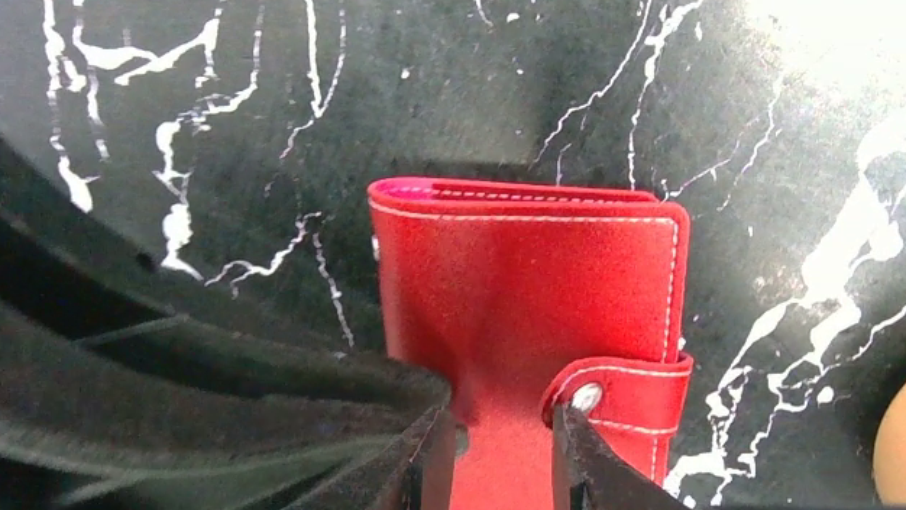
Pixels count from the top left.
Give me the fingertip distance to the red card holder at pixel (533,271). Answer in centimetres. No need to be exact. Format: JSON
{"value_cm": 4}
